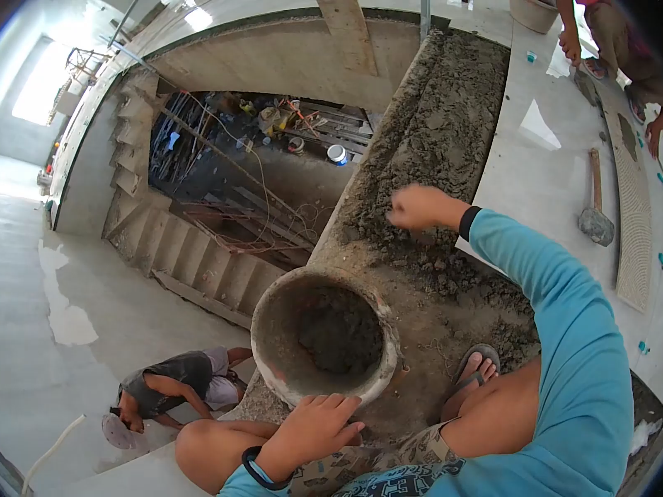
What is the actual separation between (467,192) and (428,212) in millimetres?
215

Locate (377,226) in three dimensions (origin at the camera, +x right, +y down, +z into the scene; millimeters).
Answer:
(112, -54, 616)

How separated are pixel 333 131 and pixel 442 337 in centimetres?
409.9

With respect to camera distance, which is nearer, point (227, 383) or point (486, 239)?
point (486, 239)

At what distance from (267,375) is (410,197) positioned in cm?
43.2

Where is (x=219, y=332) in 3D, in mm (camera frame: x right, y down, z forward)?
(-1161, 857, 2362)

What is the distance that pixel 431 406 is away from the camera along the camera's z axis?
0.52 meters

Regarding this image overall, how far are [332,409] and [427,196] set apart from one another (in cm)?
36.5

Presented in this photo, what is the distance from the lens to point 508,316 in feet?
1.64

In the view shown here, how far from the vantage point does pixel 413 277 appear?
0.59 m

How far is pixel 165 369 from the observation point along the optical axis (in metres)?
1.07

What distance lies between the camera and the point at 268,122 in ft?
13.20

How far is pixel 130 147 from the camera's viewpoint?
204.5cm

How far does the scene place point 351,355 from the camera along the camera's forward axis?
542 mm

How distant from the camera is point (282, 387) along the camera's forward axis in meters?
0.44

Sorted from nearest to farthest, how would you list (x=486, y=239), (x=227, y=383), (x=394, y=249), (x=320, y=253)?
(x=486, y=239)
(x=394, y=249)
(x=320, y=253)
(x=227, y=383)

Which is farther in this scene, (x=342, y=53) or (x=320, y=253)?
(x=342, y=53)

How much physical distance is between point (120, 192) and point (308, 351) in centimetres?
317.0

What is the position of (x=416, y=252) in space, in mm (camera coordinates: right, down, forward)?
(204, 7, 587)

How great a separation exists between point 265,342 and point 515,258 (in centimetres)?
47.7

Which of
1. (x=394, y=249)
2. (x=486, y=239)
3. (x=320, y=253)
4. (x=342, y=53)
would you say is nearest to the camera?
(x=486, y=239)

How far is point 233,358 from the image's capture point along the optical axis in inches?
60.90

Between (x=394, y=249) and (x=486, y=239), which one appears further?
(x=394, y=249)
